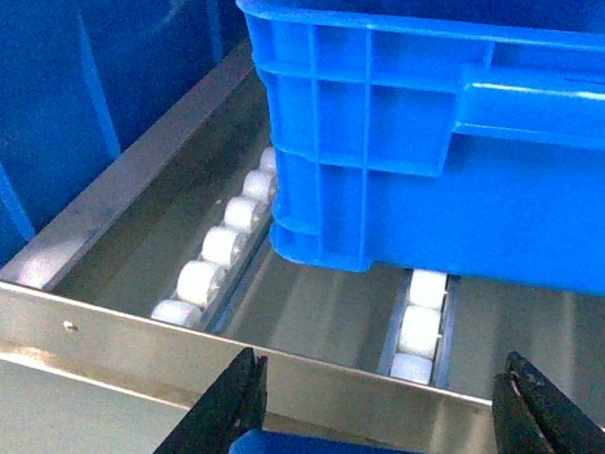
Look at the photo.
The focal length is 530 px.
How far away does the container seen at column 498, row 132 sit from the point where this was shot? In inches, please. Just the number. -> 9.0
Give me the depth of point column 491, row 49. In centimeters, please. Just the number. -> 21.5
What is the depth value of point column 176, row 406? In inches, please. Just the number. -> 12.6
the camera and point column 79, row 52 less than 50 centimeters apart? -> Yes.
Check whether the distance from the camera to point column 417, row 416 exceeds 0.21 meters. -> Yes.
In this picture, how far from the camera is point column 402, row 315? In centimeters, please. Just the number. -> 32.0
